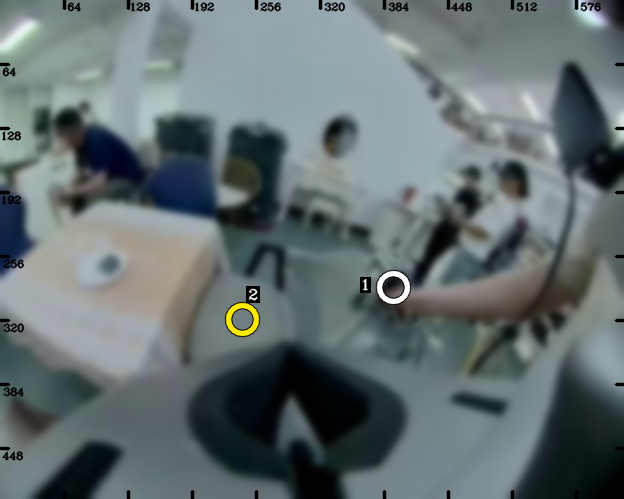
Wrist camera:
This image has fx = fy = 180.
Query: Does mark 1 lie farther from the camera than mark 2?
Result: No
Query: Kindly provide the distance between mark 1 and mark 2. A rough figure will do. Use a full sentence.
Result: The distance separating mark 1 and mark 2 is roughly 20 in.
